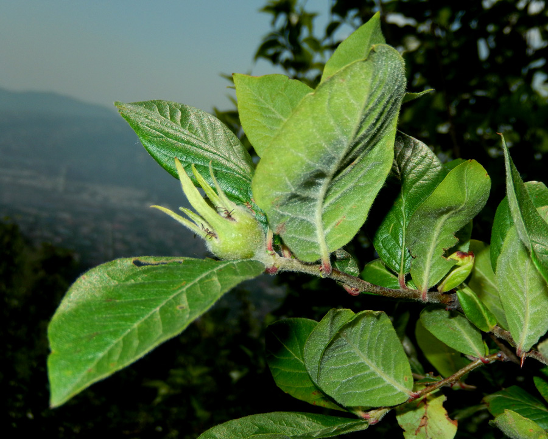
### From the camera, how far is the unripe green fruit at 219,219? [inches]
around 6.0 inches

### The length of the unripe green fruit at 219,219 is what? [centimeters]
around 3.8 centimeters

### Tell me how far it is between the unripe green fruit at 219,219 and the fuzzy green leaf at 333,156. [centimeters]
around 4.2 centimeters

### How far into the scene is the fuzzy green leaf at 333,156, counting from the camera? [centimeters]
around 13.3 centimeters

